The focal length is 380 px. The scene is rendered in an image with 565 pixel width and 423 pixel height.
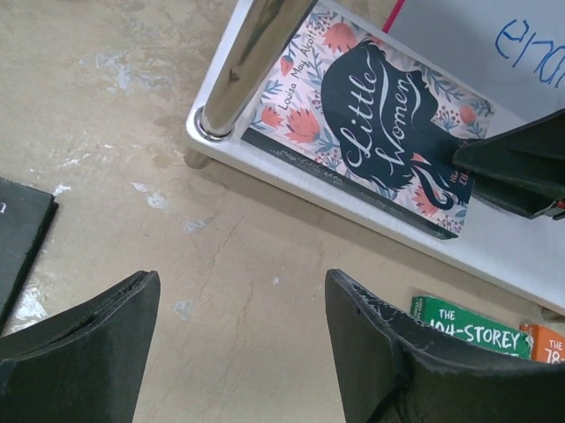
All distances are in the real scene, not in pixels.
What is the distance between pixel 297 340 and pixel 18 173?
262mm

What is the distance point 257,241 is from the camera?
1.116 ft

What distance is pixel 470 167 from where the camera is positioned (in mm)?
314

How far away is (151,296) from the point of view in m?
0.134

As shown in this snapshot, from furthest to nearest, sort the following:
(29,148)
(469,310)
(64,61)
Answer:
(469,310) > (64,61) > (29,148)

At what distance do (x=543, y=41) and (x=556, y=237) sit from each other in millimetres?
210

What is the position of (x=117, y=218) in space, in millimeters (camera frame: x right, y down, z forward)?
(-131, 6, 295)

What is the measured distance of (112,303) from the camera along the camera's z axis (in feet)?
0.332

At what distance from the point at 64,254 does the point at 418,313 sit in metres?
0.323

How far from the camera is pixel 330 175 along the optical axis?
0.966ft

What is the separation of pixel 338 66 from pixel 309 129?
0.064 meters

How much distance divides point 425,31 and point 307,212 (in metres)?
0.227

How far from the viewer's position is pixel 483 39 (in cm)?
41.1

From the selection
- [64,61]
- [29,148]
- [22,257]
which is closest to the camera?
[22,257]

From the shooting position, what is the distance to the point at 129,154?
12.24 inches

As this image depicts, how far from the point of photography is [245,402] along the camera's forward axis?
11.88 inches

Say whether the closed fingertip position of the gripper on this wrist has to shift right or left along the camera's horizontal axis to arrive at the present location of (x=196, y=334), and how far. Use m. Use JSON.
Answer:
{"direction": "left", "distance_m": 0.053}

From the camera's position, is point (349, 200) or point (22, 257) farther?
point (349, 200)

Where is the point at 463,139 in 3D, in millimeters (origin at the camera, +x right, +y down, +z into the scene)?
(158, -63, 340)

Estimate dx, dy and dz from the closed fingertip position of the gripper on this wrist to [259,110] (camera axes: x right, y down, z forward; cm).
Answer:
(-0.1, -9.8, 12.3)

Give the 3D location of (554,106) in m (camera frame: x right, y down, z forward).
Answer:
(0.319, -0.124, 0.461)

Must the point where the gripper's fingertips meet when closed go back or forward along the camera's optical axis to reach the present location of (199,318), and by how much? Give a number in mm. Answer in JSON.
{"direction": "forward", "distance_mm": 155}

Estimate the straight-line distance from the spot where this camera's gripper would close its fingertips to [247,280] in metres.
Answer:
0.184

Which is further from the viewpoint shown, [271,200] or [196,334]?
[271,200]

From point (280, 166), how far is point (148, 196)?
113mm

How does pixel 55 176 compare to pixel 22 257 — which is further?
pixel 55 176

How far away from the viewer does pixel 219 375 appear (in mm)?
298
